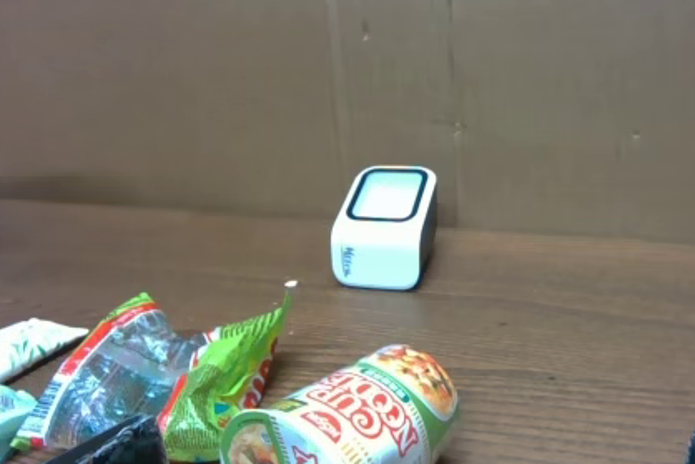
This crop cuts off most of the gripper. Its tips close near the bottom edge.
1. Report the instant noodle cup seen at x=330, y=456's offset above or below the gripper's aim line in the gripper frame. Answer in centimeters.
10.6 cm down.
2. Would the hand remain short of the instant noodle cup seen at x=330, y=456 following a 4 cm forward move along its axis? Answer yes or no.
Yes.
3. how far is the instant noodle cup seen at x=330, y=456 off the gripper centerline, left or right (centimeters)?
4.0 cm to the left.
